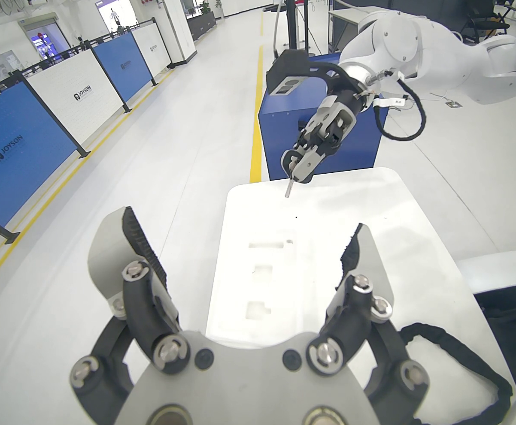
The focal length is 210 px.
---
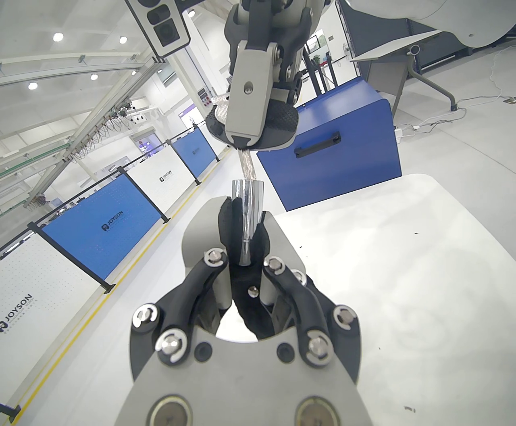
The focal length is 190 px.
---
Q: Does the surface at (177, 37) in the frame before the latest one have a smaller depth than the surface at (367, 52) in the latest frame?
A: no
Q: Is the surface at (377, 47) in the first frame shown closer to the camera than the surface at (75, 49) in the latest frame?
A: yes
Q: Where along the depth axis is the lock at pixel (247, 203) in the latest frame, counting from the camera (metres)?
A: 0.1 m
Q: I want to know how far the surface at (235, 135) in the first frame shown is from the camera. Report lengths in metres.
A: 2.3 m
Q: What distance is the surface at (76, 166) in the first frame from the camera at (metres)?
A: 2.6 m
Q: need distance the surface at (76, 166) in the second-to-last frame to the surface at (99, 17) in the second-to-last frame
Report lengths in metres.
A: 4.1 m
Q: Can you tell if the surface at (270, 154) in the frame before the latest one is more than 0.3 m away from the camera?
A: yes
